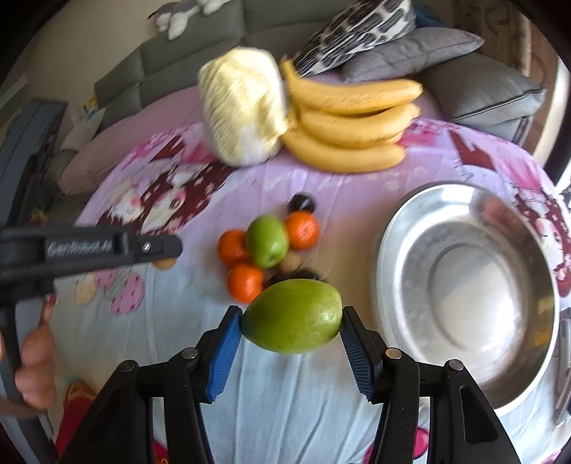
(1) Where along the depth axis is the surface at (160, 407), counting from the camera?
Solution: around 127 millimeters
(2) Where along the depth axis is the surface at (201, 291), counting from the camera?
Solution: around 214 millimeters
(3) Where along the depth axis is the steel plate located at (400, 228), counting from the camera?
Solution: around 189 millimeters
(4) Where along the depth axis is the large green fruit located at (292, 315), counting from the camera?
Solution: around 97 millimeters
